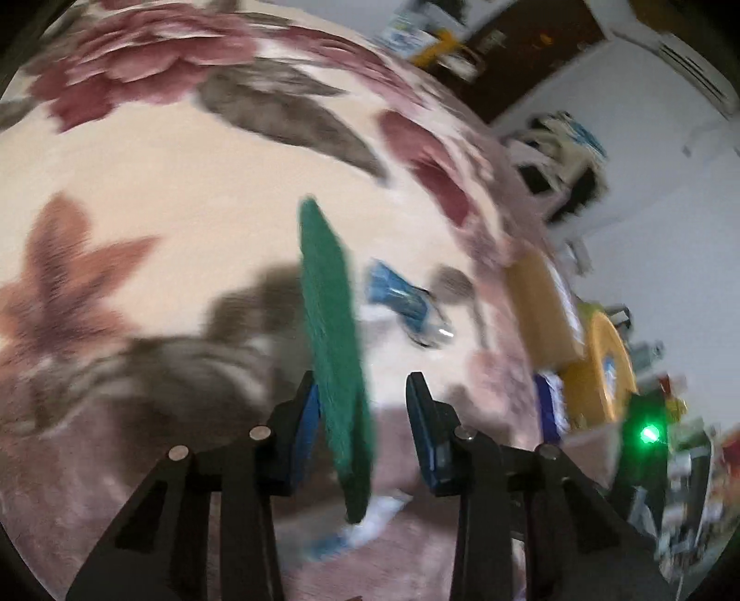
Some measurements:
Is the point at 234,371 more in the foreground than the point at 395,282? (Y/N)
Y
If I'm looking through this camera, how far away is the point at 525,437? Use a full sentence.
The camera sees the point at 525,437 at a depth of 27.8 centimetres.
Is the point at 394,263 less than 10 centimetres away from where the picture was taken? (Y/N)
N
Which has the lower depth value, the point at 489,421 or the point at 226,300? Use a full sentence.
Between the point at 489,421 and the point at 226,300, the one that comes first in depth is the point at 226,300.
